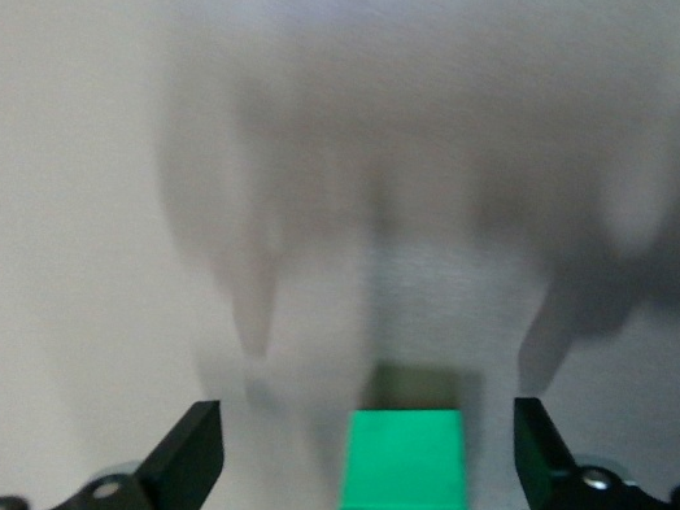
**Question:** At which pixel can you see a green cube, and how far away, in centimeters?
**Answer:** (x=401, y=469), 13.7 cm

